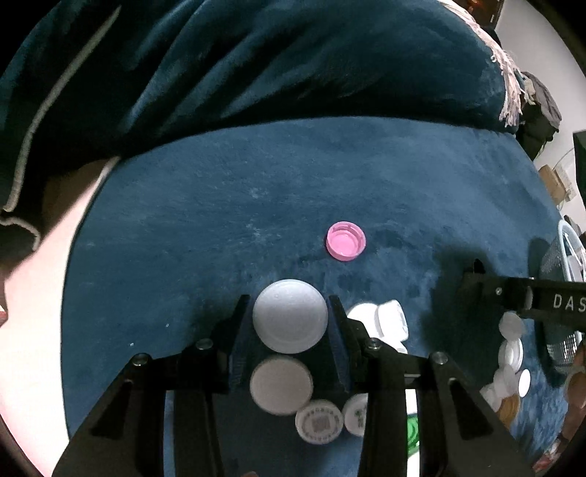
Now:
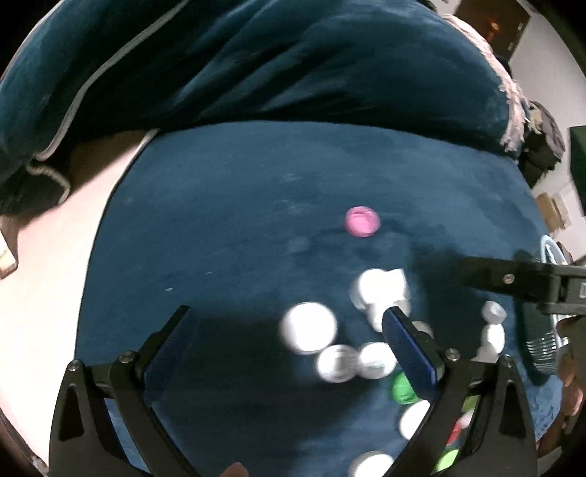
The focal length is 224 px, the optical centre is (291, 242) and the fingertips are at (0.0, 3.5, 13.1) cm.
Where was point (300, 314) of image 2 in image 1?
[269, 371]
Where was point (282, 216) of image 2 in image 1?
[247, 246]
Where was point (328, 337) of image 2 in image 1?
[306, 394]
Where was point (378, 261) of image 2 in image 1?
[369, 289]
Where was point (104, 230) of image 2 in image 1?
[70, 279]
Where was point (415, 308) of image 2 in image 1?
[419, 340]
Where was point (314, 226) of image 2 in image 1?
[286, 255]
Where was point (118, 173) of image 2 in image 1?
[80, 213]
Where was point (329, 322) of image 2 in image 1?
[305, 379]
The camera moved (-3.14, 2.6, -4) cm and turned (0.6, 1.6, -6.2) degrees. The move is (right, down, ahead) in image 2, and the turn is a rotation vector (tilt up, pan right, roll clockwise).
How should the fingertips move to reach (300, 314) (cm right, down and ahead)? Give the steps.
Same point in image 1: (269, 371)
Lens distortion: too large to triangulate
Depth ≈ 15.9 cm
Right of the camera = (x − centre x) × depth / focal length = (300 − 291) × 15.9 / 224 = 0.6 cm
Down from the camera = (y − centre y) × depth / focal length = (314 − 242) × 15.9 / 224 = 5.1 cm
Offset = (right, down, depth) − fingertips = (0.6, 5.1, 15.9) − (0.0, 3.5, 13.1) = (0.6, 1.6, 2.8) cm
Would closing now pinch that exact spot? no
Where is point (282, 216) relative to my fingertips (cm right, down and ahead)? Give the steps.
Same point in image 1: (247, 246)
Lens distortion: small
Without the rotation = (247, 246) rotated by (-0.6, -1.6, 6.2) degrees = (240, 243)
Disparity in x = 240 − 282 = -42 px
Pixels from centre = 240 − 291 = -51 px
Depth = (focal length × move right − pixels from centre × move ahead) / disparity = (224 × (-3.14) − (-51) × (-4)) / (-42) = (-703.36 − 204) / (-42) = -907.36 / (-42) = 21.6 cm
Right of the camera = (x − centre x) × depth / focal length = (282 − 291) × 21.6 / 224 = -0.9 cm
Down from the camera = (y − centre y) × depth / focal length = (216 − 242) × 21.6 / 224 = -2.5 cm
Offset = (right, down, depth) − fingertips = (-0.9, -2.5, 21.6) − (0.0, 3.5, 13.1) = (-0.9, -6.0, 8.5) cm
Would closing now pinch that exact spot? no
